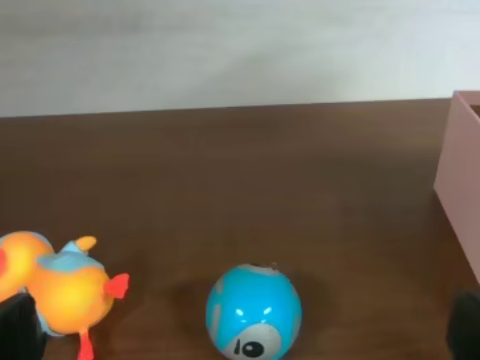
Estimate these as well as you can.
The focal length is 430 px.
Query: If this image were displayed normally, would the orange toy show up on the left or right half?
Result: Left
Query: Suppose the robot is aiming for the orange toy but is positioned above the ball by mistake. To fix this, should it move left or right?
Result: Left
